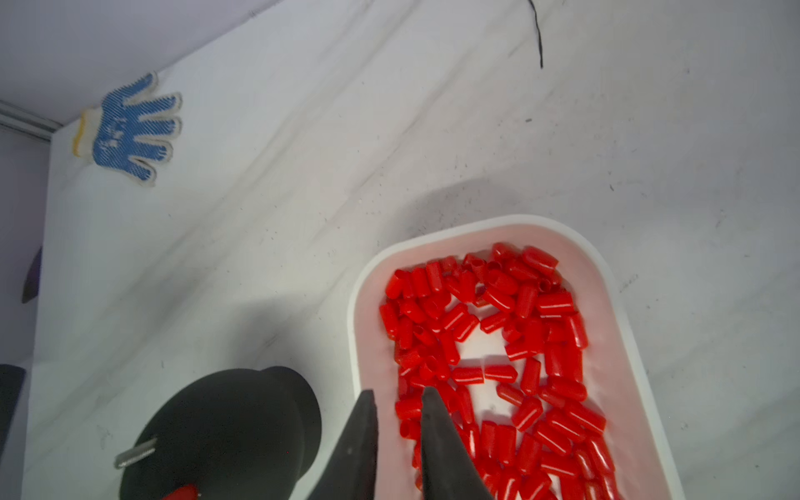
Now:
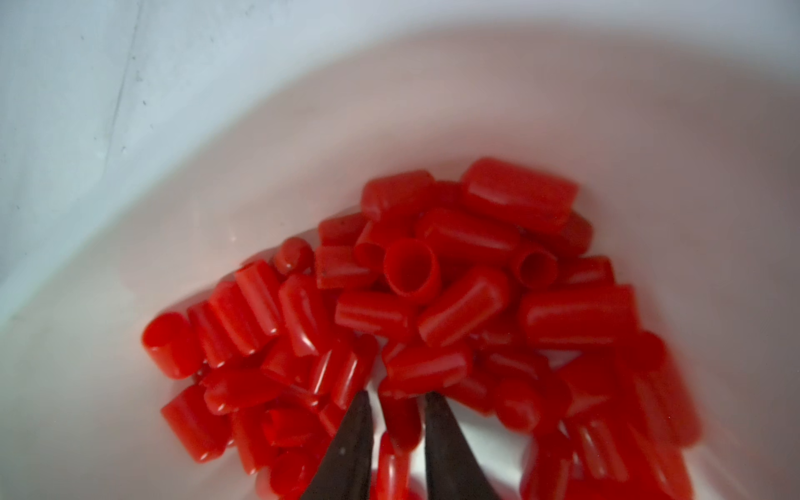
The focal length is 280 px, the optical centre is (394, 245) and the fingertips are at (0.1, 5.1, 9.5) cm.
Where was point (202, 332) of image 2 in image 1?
[406, 281]
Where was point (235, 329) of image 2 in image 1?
[420, 285]
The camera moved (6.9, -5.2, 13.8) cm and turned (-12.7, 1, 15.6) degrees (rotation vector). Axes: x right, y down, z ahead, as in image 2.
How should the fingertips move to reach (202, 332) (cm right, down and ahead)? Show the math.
In image 1: (406, 281)
Lens distortion: small
With the camera's turn undone = (406, 281) rotated by (12.7, -1, -15.6) degrees = (402, 216)
Disparity in x = 402 − 202 = 200 px
Pixels from centre = 402 − 394 = 8 px
Depth = (focal length × move right − pixels from centre × move ahead) ÷ disparity = (280 × 6.9 − 8 × 13.8) ÷ 200 = (1932 − 110.4) ÷ 200 = 1821.6 ÷ 200 = 9.1 cm
Right of the camera ≈ -6.3 cm
Down from the camera ≈ 2.6 cm
From the fingertips = (right, down, depth) − fingertips = (-6.3, 2.6, 9.1) − (0.1, 5.1, 9.5) = (-6.4, -2.5, -0.4) cm
If I closed now, would that point be between the fingertips? no
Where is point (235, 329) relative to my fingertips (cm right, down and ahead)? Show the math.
In image 1: (420, 285)
Lens distortion: small
With the camera's turn undone = (420, 285) rotated by (12.7, -1, -15.6) degrees = (416, 216)
Disparity in x = 416 − 235 = 181 px
Pixels from centre = 416 − 394 = 22 px
Depth = (focal length × move right − pixels from centre × move ahead) ÷ disparity = (280 × 6.9 − 22 × 13.8) ÷ 181 = (1932 − 303.6) ÷ 181 = 1628.4 ÷ 181 = 9.0 cm
Right of the camera ≈ -5.1 cm
Down from the camera ≈ 2.5 cm
From the fingertips = (right, down, depth) − fingertips = (-5.1, 2.5, 9.0) − (0.1, 5.1, 9.5) = (-5.2, -2.6, -0.5) cm
If I closed now, would that point be between the fingertips? no
